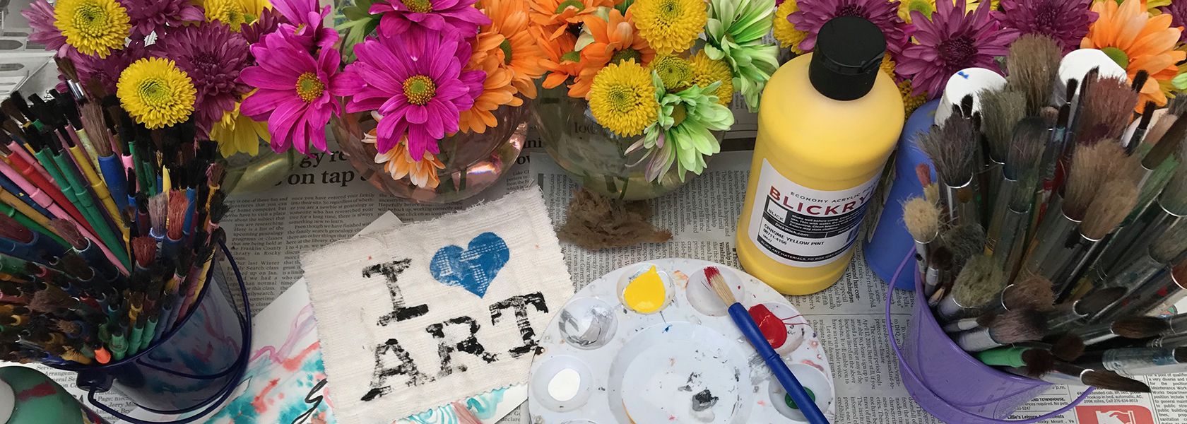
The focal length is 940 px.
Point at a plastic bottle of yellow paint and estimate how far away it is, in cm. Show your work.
Pixel: (818, 160)
Edge pixels: (778, 290), (860, 19)
Size in the image = sqrt((860 - 778)^2 + (290 - 19)^2) = 283 px
Real size: about 17.2 cm
Depth = focal length * real size / size in the image = 940 * 17.2 / 283 = 57.1 cm
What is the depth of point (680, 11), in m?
0.564
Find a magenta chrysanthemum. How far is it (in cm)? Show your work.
Pixel: (413, 87)
Edge pixels: (343, 83), (481, 90)
Size in the image = sqrt((481 - 343)^2 + (90 - 83)^2) = 138 px
Real size: about 8.3 cm
Depth = focal length * real size / size in the image = 940 * 8.3 / 138 = 56.5 cm
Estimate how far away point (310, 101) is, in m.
0.585
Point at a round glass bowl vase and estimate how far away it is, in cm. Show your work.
Pixel: (456, 156)
Edge pixels: (347, 158), (523, 148)
Size in the image = sqrt((523 - 347)^2 + (158 - 148)^2) = 176 px
Real size: about 13.0 cm
Depth = focal length * real size / size in the image = 940 * 13.0 / 176 = 69.4 cm
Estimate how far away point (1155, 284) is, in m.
0.465
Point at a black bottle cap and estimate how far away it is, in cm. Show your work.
Pixel: (846, 59)
Edge pixels: (829, 97), (864, 19)
Size in the image = sqrt((864 - 829)^2 + (97 - 19)^2) = 85 px
Real size: about 4.7 cm
Depth = focal length * real size / size in the image = 940 * 4.7 / 85 = 52.0 cm
